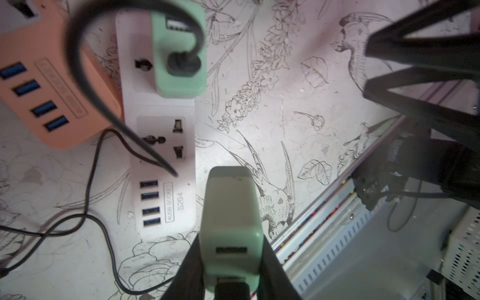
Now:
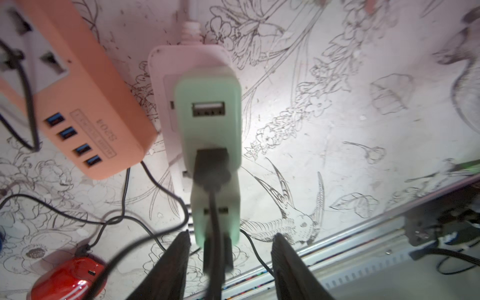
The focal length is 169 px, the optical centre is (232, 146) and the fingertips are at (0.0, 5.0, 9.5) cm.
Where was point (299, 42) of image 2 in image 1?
[247, 29]
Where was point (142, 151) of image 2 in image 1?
[119, 108]
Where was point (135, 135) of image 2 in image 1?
[111, 91]
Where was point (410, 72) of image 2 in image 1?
[322, 56]
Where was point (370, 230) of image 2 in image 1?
[333, 198]
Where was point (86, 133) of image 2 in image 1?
[52, 87]
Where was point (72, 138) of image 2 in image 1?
[33, 93]
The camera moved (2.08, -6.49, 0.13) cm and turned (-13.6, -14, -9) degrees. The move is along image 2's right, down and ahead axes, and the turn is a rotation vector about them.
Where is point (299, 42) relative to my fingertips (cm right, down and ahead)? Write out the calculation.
Match in image 1: (247, 29)
Lens distortion: small
With the camera's turn undone = (247, 29) rotated by (13.6, 14, 9) degrees = (329, -48)
Disparity in y = -48 − 42 = -90 px
Pixels from centre = -48 − 146 = -194 px
Depth = (focal length × move down − pixels from centre × move ahead) ÷ disparity = (169 × (-6.49) − (-194) × 0.13) ÷ (-90) = (-1096.81 − (-25.22)) ÷ (-90) = -1071.59 ÷ (-90) = 11.9 cm
Right of the camera ≈ 4.8 cm
Down from the camera ≈ -6.9 cm
From the fingertips = (right, down, depth) − fingertips = (4.8, -6.9, 11.9) − (0.0, 5.0, 9.5) = (4.8, -11.9, 2.4) cm
Between the fingers? no
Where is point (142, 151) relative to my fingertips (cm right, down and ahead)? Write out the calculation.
Match in image 1: (119, 108)
Lens distortion: small
With the camera's turn undone = (119, 108) rotated by (13.6, 14, 9) degrees = (174, 56)
Disparity in y = 56 − 151 = -95 px
Pixels from centre = 56 − 146 = -90 px
Depth = (focal length × move down − pixels from centre × move ahead) ÷ disparity = (169 × (-6.49) − (-90) × 0.13) ÷ (-95) = (-1096.81 − (-11.7)) ÷ (-95) = -1085.11 ÷ (-95) = 11.4 cm
Right of the camera = (x − centre x) × depth ÷ focal length = (142 − 232) × 11.4 ÷ 169 = -6.1 cm
Down from the camera = (y − centre y) × depth ÷ focal length = (151 − 146) × 11.4 ÷ 169 = 0.3 cm
From the fingertips = (right, down, depth) − fingertips = (-6.1, 0.3, 11.4) − (0.0, 5.0, 9.5) = (-6.1, -4.7, 1.9) cm
Between the fingers? no
